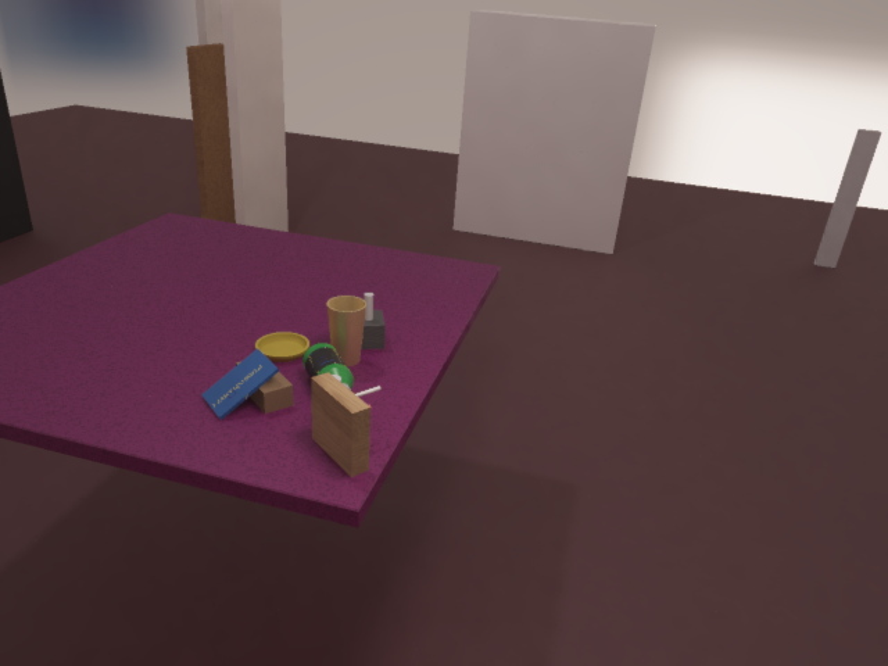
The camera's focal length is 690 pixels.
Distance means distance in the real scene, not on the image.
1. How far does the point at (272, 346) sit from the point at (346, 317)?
17.7 cm
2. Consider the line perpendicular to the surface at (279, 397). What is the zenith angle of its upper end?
89°
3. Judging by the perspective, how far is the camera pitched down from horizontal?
27°
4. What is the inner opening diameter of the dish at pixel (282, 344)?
8.2 cm
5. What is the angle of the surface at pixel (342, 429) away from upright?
0°
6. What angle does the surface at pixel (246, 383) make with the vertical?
59°
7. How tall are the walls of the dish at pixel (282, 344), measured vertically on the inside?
1.2 cm
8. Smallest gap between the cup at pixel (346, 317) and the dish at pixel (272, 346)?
4.3 cm
